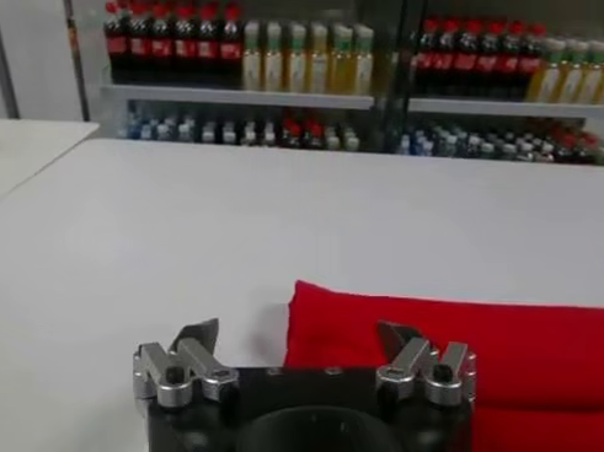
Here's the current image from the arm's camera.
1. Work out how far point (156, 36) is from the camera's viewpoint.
approx. 122.6 centimetres
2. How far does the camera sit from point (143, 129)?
approx. 138.2 centimetres
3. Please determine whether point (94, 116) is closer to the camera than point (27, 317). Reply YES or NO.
NO
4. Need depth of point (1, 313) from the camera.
approx. 26.4 centimetres
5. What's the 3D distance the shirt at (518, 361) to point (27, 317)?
approx. 32.6 centimetres
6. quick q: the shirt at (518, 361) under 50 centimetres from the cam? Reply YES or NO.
YES
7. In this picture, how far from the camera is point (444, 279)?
approx. 35.0 centimetres
